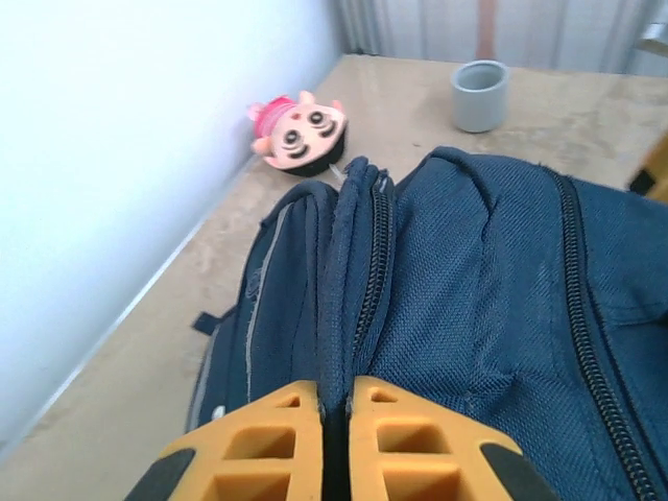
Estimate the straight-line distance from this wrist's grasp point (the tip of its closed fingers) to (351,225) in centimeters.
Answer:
4.4

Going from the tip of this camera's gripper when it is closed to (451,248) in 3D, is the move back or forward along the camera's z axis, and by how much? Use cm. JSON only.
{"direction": "forward", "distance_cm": 3.3}

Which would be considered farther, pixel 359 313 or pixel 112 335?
pixel 112 335

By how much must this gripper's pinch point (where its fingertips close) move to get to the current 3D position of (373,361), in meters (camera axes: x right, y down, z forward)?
(0.010, -0.005, 0.010)

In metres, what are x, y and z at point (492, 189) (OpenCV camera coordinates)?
(0.057, -0.021, 0.143)

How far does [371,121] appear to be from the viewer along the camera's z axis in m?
0.674

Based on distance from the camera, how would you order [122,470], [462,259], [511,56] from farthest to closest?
[511,56] > [122,470] > [462,259]

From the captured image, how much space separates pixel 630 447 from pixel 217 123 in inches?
26.05

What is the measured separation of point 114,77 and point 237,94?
214mm

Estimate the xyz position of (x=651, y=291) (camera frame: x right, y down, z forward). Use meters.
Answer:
(0.112, 0.015, 0.140)

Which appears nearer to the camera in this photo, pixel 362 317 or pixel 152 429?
pixel 362 317

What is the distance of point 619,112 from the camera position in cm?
55.2

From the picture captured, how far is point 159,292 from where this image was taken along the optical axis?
56.7cm

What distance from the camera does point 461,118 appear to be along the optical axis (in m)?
0.587

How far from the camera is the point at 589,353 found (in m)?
0.125

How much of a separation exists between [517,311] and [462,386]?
0.109 ft

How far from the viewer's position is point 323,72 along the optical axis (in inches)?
33.75

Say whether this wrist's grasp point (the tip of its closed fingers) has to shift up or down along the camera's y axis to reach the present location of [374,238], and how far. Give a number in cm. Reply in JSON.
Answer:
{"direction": "up", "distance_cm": 3.7}

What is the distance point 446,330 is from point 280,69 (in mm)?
734

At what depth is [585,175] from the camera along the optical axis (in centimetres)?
50.5

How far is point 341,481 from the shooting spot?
0.070 m

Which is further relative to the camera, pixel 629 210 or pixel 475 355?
pixel 629 210

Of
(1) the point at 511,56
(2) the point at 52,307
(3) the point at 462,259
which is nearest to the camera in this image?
(3) the point at 462,259

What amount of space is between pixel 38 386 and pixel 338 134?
538 millimetres

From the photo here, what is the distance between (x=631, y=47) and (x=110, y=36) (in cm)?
74.4

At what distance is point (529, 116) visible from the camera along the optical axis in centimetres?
58.9

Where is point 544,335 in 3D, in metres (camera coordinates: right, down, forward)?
(0.068, 0.028, 0.127)
